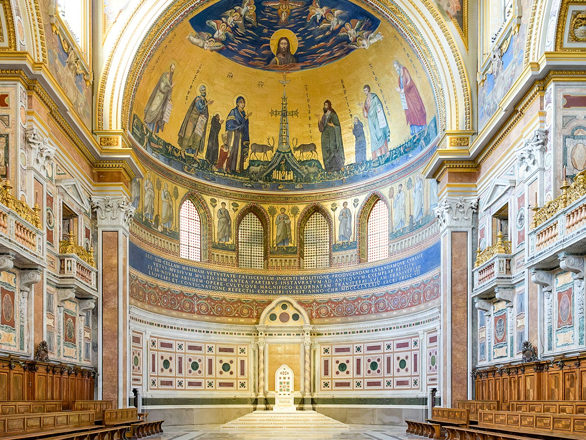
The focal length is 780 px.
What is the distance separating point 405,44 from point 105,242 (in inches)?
566

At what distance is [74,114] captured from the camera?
24501 mm

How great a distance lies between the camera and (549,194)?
2074cm

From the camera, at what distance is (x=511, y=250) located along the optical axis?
24.3m

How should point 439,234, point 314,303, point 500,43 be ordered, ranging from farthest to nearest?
point 314,303, point 439,234, point 500,43

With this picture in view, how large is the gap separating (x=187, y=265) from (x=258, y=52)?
33.8 ft

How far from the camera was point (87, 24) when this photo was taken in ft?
91.5

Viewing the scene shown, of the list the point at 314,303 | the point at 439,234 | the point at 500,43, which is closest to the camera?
the point at 500,43

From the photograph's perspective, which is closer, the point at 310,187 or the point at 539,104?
the point at 539,104

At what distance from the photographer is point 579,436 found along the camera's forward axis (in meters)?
14.6

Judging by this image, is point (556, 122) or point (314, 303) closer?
point (556, 122)

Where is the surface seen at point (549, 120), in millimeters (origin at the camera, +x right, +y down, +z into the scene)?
(6899, -2676, 21067)

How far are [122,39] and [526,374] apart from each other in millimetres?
18313

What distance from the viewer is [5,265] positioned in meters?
18.9

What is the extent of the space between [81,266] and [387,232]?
15792 mm

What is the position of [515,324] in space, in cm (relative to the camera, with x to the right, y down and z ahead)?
(670, 314, 2353)

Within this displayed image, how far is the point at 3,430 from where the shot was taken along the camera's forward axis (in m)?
15.5

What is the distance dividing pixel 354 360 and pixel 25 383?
18690mm

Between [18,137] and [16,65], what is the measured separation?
1.89 m

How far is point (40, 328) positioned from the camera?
21.5 m

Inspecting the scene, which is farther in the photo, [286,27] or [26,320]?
[286,27]

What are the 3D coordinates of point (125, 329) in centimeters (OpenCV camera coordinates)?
(-617, 404, 2862)

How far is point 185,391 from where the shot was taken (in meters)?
34.4
